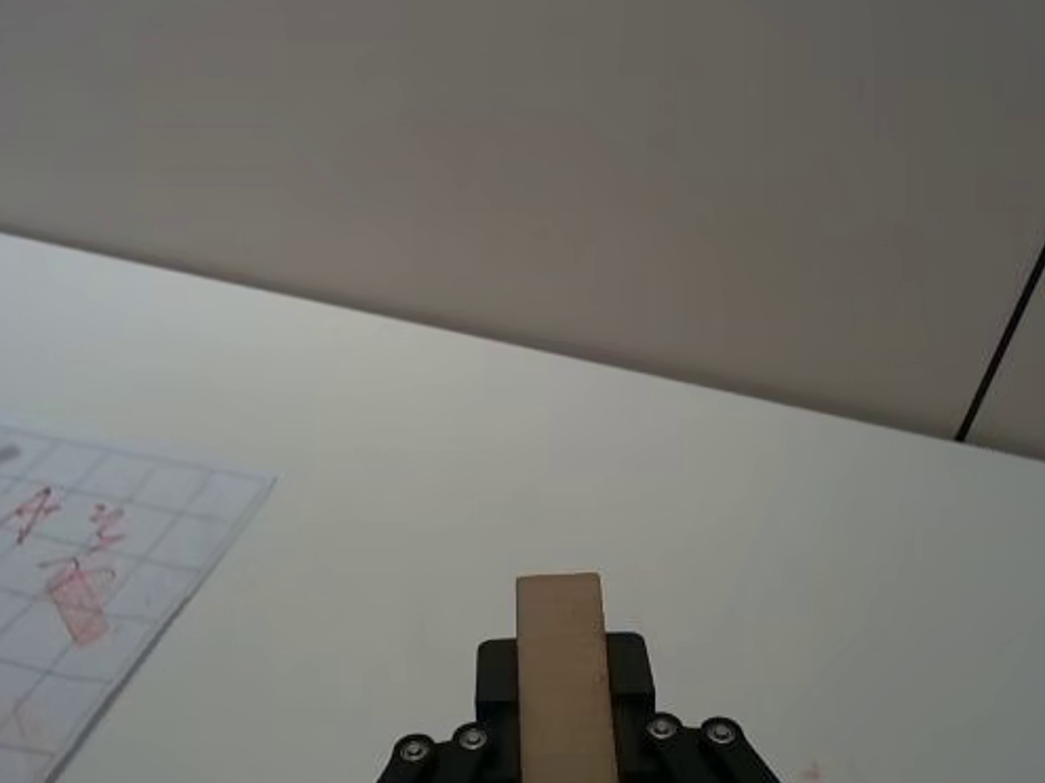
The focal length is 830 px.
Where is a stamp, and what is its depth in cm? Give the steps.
Position in the image: (561, 670)
Opposite edges: (519, 705), (609, 700)
Apparent span = sqrt((609 - 519)**2 + (705 - 700)**2) = 90 px
Actual span ~ 1.6 cm
Depth = focal length * actual span / apparent span = 830 * 1.6 / 90 = 14.8 cm
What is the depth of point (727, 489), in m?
0.395
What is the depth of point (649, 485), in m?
0.391
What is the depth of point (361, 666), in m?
0.291
